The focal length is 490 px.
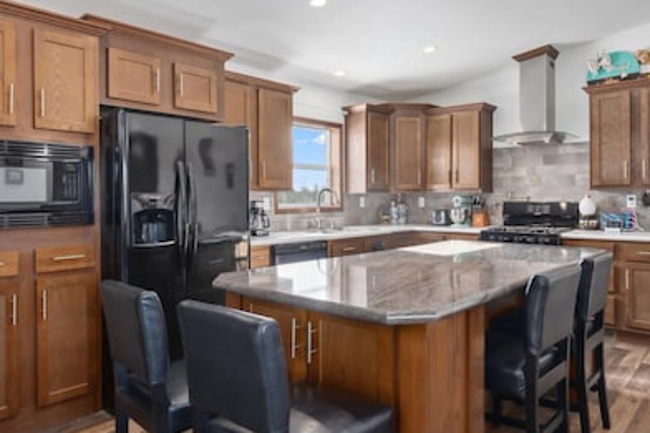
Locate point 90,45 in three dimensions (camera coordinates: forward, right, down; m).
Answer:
(2.86, -1.36, -0.99)

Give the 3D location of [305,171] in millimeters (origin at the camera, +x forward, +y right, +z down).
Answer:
(5397, -201, -501)

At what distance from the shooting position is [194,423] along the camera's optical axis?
4.72 feet

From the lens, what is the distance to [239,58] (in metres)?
4.54

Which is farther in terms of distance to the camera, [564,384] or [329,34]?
[329,34]

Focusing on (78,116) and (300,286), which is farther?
(78,116)

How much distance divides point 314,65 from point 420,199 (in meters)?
2.40

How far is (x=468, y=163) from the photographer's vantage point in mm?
5472

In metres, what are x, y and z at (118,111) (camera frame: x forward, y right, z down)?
(2.75, -1.15, -0.59)

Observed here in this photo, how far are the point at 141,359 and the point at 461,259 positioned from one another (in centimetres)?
162

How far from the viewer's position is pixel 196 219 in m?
3.08

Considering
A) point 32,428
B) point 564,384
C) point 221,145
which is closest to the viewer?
point 564,384

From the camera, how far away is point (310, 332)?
5.91ft

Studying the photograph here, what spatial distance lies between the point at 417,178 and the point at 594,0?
2.59 m

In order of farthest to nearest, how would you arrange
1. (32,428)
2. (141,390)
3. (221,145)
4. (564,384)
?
(221,145), (32,428), (564,384), (141,390)

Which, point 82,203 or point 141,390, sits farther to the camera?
point 82,203

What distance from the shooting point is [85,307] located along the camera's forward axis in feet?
9.34

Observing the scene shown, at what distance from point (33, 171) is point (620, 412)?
3.53 metres

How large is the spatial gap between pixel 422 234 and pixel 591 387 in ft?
10.6

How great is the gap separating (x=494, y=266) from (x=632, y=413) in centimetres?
138

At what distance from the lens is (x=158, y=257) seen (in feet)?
9.52

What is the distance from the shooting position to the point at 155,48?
3232 mm

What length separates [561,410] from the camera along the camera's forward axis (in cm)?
204
